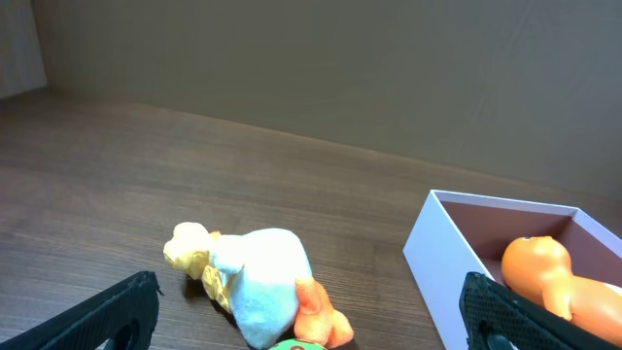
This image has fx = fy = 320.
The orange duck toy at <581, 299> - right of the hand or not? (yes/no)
yes
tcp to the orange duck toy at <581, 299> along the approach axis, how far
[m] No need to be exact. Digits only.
0.14
